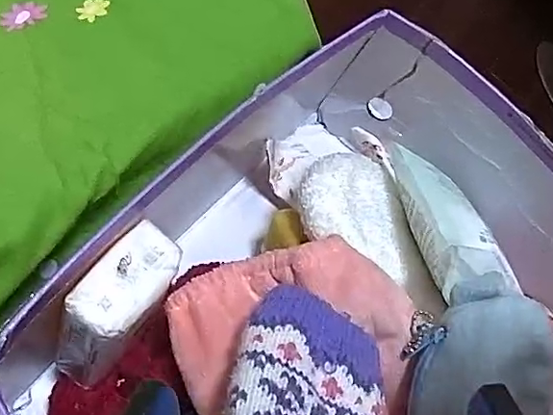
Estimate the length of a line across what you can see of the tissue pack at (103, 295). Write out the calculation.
Actual size ≈ 2.9 cm
Opposite edges: (81, 279), (141, 323)
Size in the image = √((141 - 81)² + (323 - 279)²) = 74 px
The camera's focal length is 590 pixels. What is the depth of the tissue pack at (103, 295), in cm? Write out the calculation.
Distance = focal length × actual size / size in the image = 590 × 2.9 / 74 = 23.1 cm
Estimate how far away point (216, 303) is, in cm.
24.6
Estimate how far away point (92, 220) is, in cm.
23.8
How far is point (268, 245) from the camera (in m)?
0.341
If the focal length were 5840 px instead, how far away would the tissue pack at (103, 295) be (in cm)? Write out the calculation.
Distance = focal length × actual size / size in the image = 5840 × 2.9 / 74 = 228.9 cm
